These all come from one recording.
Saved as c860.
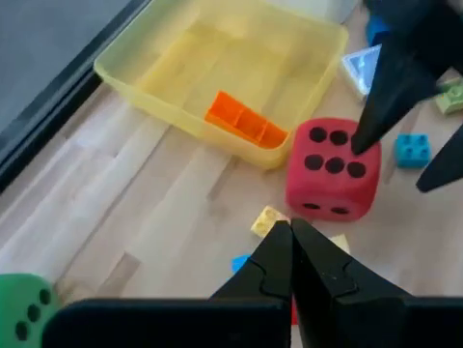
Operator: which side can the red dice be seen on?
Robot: right
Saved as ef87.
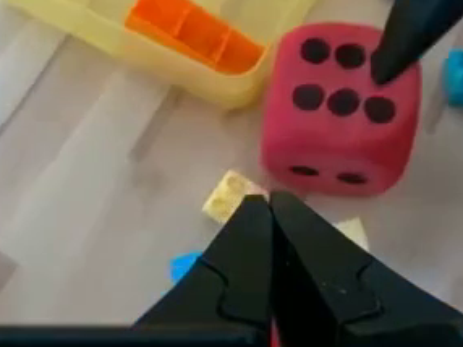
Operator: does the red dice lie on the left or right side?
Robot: right
